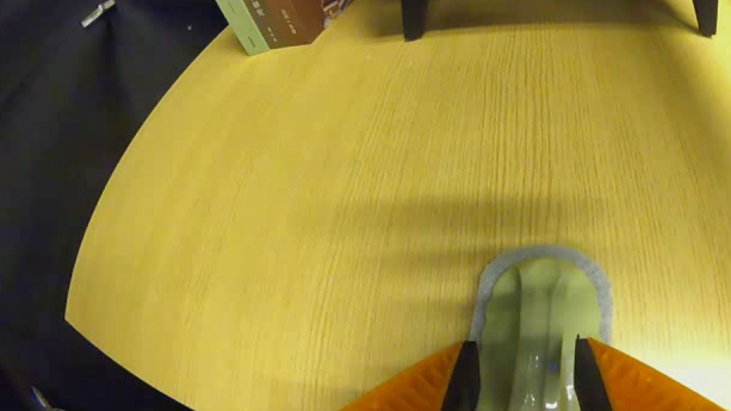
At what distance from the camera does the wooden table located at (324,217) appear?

The depth is 269 mm.

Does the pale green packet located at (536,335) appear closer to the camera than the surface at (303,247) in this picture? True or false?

True

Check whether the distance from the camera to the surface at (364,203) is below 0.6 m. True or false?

True

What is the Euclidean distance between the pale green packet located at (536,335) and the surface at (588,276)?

It comes to 55 mm.

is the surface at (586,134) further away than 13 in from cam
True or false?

False

